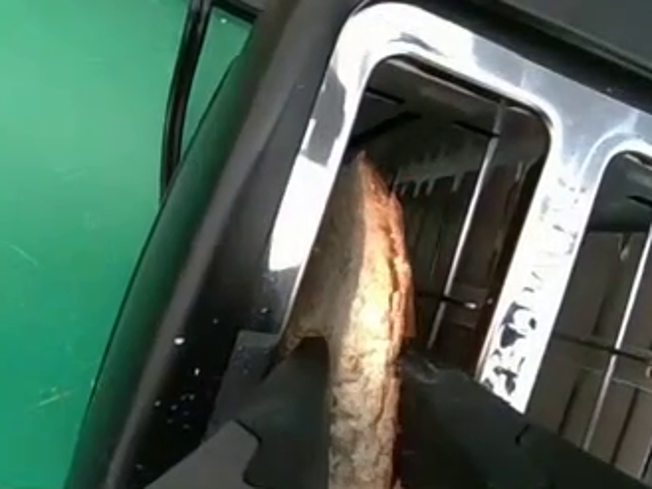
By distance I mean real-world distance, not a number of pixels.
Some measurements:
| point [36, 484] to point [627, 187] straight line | 9 inches |
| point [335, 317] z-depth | 4 inches |
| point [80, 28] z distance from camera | 9 inches |
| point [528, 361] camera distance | 4 inches |
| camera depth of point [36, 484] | 9 inches |
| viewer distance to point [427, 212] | 5 inches |
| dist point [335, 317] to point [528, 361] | 1 inch |
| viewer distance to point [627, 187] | 4 inches |
